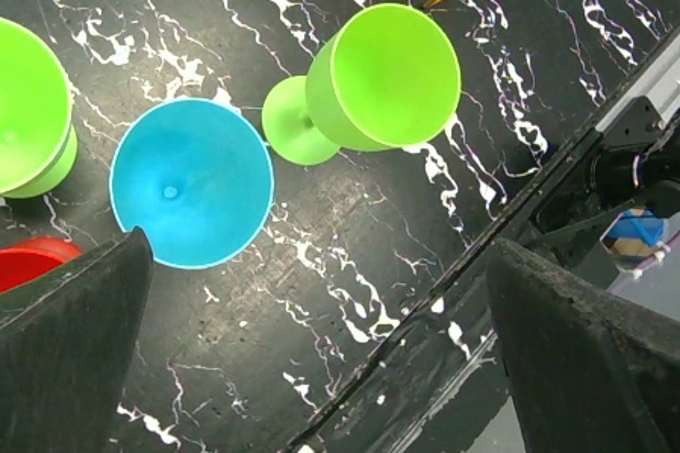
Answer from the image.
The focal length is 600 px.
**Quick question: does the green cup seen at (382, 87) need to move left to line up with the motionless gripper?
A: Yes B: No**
A

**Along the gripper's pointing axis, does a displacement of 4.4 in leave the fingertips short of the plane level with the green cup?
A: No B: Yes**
B

